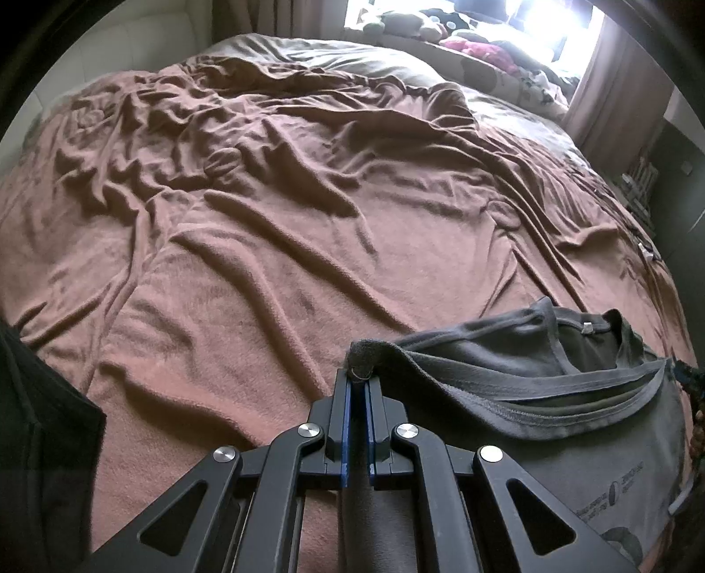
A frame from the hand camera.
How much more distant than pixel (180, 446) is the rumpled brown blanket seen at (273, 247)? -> 11.3 centimeters
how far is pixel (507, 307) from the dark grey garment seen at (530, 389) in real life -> 9.1 centimeters
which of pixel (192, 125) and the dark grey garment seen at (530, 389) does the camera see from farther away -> pixel (192, 125)
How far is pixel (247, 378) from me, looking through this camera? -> 16.8 centimeters
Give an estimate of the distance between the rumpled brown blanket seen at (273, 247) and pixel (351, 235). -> 7.6 centimeters
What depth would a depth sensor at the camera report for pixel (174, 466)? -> 11.8 centimeters
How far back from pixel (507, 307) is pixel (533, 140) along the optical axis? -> 35.3 centimeters
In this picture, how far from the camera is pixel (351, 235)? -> 26.5 centimeters
